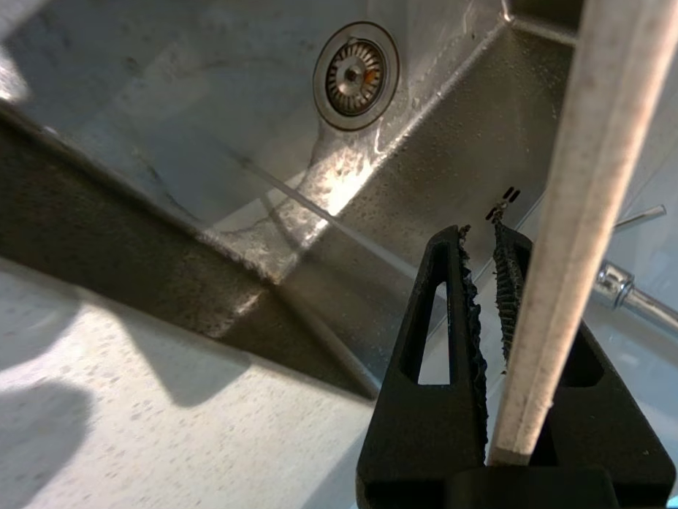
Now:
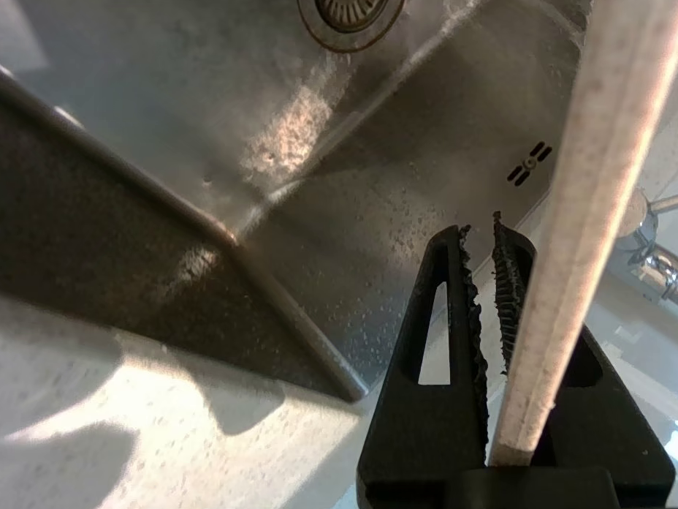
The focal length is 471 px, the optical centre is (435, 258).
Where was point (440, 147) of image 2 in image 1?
[432, 196]
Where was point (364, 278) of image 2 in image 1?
[378, 304]
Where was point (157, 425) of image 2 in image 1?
[242, 401]
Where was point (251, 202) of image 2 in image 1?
[290, 250]
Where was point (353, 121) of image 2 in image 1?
[362, 182]
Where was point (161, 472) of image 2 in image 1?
[244, 435]
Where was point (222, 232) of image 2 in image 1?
[267, 275]
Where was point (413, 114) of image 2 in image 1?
[410, 171]
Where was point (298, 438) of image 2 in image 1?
[331, 422]
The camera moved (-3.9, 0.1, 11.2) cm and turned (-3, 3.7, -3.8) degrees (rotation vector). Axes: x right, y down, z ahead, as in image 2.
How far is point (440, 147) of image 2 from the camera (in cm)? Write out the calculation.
Match in image 1: (432, 196)
Lens distortion: small
With the camera's turn undone = (432, 196) rotated by (3, -3.7, 3.8) degrees = (406, 169)
Shift in x = 406 - 440 = -34 px
Pixels from centre = 406 - 435 = -29 px
Depth = (focal length × move right - pixels from centre × move ahead) / shift = (471 × (-3.9) - (-29) × 11.2) / (-34) = (-1836.9 - (-324.8)) / (-34) = -1512.1 / (-34) = 44.5 cm
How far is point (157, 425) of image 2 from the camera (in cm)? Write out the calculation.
Match in image 1: (242, 401)
Lens distortion: small
With the camera's turn undone = (242, 401) rotated by (3, -3.7, 3.8) degrees = (200, 364)
Shift in y = 364 - 425 = -61 px
Pixels from centre = 364 - 258 = 106 px
Depth = (focal length × move down - pixels from centre × move ahead) / shift = (471 × 0.1 - 106 × 11.2) / (-61) = (47.1 - 1187.2) / (-61) = -1140.1 / (-61) = 18.7 cm
